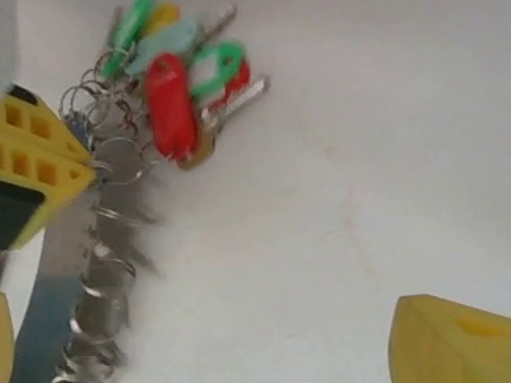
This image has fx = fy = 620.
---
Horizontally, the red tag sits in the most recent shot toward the left.
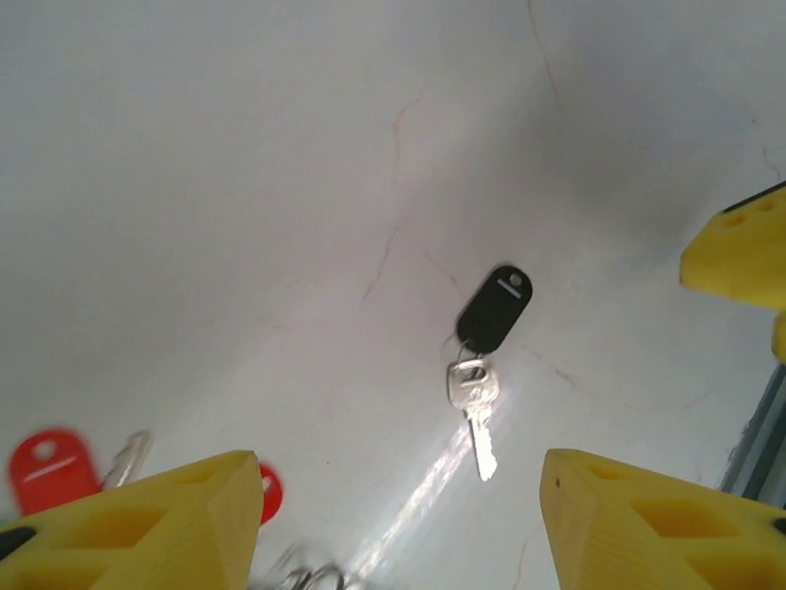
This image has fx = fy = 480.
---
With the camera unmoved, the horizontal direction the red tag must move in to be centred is right.
